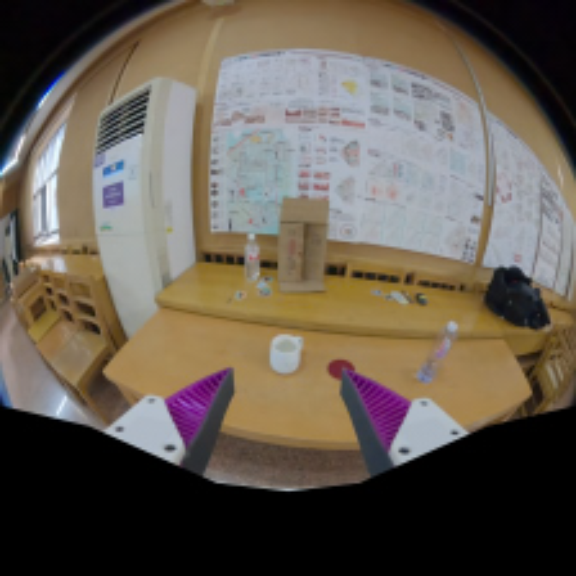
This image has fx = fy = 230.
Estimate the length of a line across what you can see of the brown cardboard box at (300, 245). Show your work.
Physical span ~ 22.1 cm
Opposite edges: (278, 244), (324, 247)
Span in pixels = sqrt((324 - 278)**2 + (247 - 244)**2) = 46 px
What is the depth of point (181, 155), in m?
0.91
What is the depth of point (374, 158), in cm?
94.5
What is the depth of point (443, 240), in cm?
105.8
